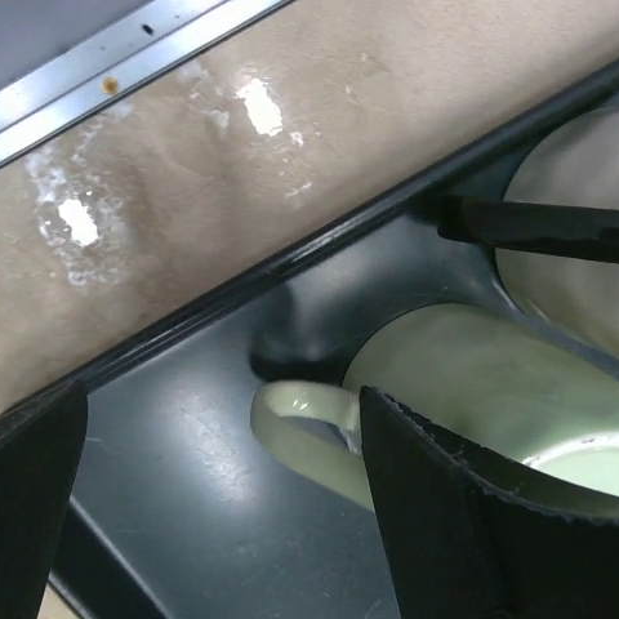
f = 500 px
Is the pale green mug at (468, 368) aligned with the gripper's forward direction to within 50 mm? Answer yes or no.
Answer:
No
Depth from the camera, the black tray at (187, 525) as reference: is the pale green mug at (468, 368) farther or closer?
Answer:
closer
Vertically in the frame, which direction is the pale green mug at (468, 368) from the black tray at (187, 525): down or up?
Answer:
up
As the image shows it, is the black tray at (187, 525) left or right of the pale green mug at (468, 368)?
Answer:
left
